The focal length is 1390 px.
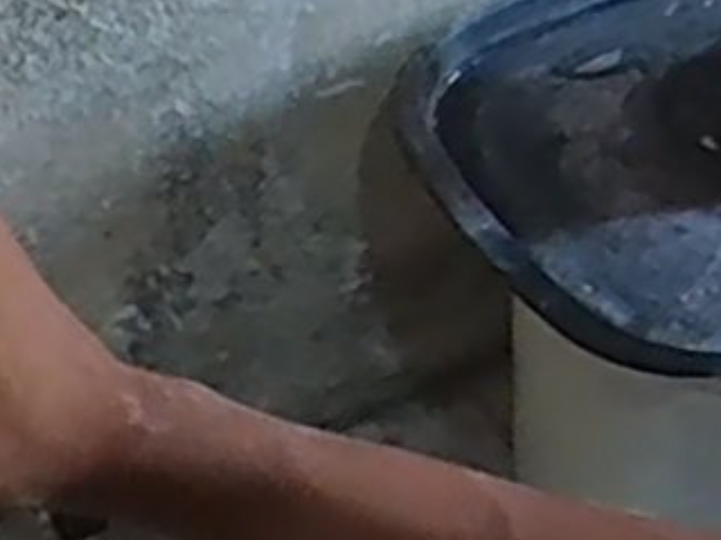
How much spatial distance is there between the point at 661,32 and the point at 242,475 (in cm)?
51.1

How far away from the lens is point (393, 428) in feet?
3.489

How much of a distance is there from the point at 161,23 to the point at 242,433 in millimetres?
388

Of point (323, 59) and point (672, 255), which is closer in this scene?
point (672, 255)

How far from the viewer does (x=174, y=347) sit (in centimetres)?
90.5

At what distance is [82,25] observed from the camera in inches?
28.32

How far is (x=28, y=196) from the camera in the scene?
77.4 cm

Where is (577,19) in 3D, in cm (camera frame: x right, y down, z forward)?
(12.7, -14.7, 80.2)

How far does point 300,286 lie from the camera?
932 mm

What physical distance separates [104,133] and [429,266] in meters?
0.288

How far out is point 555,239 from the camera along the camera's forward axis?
2.295ft

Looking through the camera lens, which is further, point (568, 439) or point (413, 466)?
point (568, 439)

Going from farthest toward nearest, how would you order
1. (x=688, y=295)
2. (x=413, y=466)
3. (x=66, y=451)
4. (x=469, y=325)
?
(x=469, y=325) → (x=688, y=295) → (x=413, y=466) → (x=66, y=451)

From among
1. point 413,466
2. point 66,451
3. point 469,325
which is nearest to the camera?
point 66,451

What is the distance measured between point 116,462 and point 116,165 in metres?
0.425

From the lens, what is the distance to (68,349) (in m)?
0.389

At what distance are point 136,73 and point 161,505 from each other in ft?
1.311

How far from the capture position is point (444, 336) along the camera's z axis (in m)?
1.022

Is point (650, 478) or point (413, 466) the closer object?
point (413, 466)

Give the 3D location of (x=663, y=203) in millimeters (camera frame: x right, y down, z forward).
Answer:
(158, -35, 715)

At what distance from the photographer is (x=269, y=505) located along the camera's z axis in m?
0.396

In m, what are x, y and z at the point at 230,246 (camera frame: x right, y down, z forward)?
(-0.079, -0.015, 0.871)

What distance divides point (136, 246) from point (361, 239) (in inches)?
6.42
